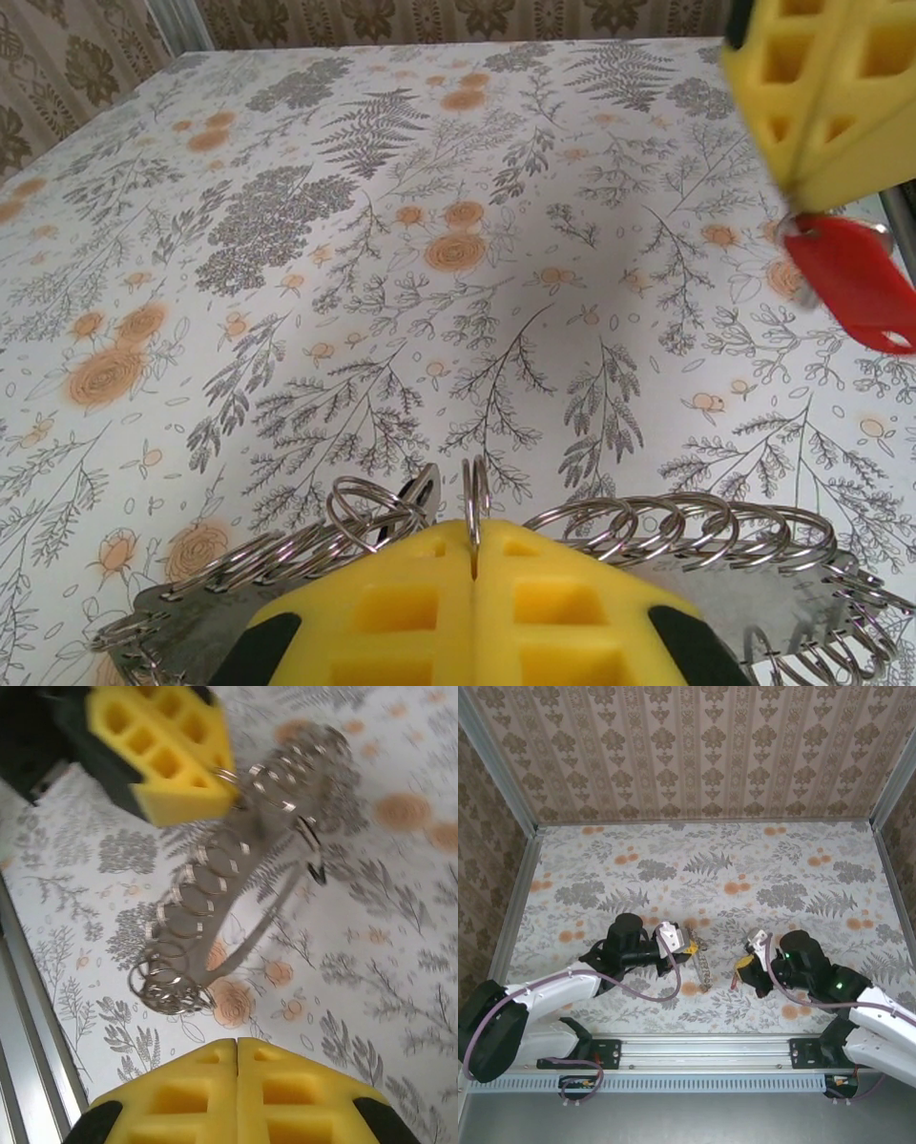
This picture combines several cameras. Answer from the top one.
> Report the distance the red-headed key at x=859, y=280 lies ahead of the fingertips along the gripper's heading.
Something like 0.053 m.
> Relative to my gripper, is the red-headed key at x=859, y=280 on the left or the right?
Right.
